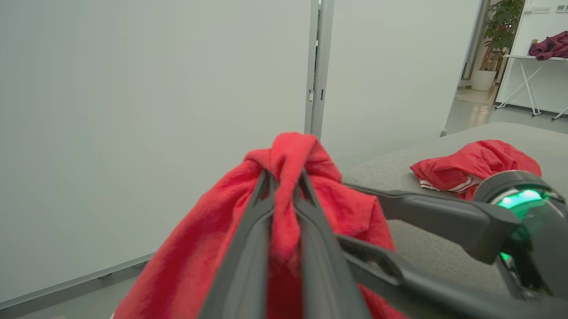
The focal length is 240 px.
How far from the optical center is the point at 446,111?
51.63 inches

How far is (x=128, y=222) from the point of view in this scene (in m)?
0.589

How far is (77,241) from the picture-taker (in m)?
0.536

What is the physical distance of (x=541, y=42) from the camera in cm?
273.9

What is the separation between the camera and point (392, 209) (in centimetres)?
12.3

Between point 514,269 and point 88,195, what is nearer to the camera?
point 514,269

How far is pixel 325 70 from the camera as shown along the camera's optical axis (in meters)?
0.773

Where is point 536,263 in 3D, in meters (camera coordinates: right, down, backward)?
(0.102, 0.042, -0.093)

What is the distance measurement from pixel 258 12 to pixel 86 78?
41.5cm

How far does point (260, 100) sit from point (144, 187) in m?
0.383

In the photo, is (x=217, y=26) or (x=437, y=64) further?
(x=437, y=64)

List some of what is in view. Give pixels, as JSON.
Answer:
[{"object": "fabric", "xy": [286, 184]}]

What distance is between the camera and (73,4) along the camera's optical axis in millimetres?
391

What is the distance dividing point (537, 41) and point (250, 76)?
4168 mm

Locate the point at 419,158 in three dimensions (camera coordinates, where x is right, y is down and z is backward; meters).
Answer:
(0.355, -0.004, -0.629)

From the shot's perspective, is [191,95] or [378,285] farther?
[191,95]

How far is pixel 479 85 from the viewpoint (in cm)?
419.9

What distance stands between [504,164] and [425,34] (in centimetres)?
76.0
